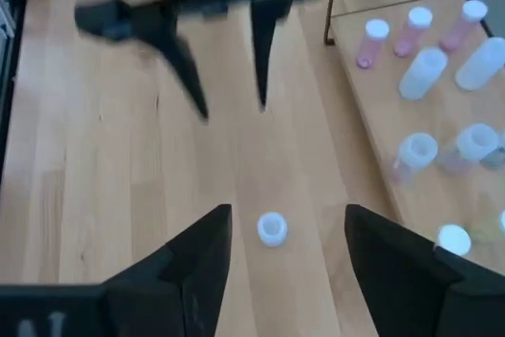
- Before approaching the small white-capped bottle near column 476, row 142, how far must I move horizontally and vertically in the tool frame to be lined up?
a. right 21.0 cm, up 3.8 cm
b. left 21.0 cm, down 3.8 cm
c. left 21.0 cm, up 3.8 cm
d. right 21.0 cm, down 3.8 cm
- d
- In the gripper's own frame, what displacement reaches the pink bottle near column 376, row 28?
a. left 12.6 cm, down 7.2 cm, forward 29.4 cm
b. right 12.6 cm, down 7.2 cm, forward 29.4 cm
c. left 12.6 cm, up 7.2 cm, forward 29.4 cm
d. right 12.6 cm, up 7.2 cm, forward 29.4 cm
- d
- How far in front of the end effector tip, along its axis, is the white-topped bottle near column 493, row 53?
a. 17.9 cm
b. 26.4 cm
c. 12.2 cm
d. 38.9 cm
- b
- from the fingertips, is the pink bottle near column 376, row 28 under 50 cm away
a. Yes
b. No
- a
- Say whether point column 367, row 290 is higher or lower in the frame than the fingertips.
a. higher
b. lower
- b
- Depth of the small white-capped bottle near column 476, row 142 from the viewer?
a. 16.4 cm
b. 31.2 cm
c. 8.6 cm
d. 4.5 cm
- b
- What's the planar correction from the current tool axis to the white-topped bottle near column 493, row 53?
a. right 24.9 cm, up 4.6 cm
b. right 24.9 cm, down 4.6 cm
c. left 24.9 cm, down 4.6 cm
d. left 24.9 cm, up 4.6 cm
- a
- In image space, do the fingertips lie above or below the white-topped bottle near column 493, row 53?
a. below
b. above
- a
